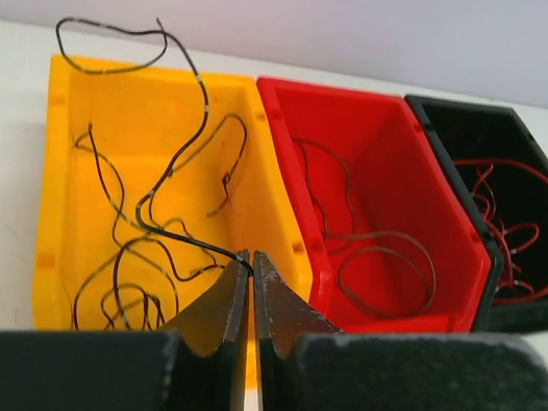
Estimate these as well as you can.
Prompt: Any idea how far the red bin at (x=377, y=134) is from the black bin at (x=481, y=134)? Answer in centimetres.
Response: 11.0 cm.

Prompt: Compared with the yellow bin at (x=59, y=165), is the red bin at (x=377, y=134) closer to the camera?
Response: No.

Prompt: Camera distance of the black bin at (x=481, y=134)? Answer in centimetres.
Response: 36.0 cm.

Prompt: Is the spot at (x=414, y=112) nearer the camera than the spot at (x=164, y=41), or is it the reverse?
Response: The spot at (x=414, y=112).

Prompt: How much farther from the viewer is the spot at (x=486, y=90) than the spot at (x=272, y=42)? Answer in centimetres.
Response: 12.1 cm.

